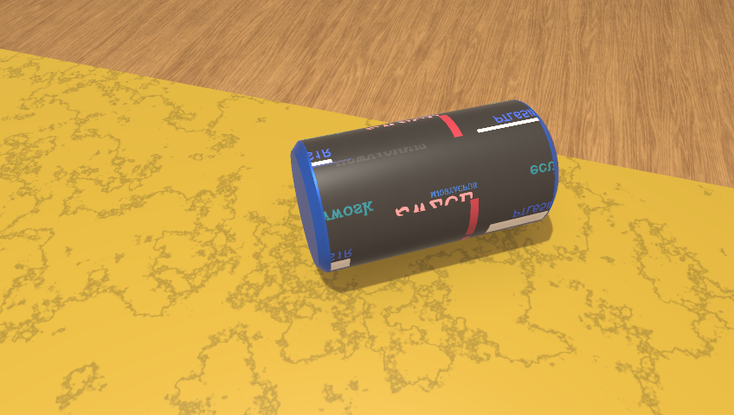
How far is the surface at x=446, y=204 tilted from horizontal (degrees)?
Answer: Roughly 66°.
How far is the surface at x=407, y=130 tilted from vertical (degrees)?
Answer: Roughly 81°.
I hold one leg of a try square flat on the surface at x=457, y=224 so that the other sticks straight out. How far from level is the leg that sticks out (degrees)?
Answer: Roughly 3°.
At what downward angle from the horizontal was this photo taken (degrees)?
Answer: Roughly 46°.
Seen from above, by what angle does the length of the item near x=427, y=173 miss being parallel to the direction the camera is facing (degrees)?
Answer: Roughly 73°.
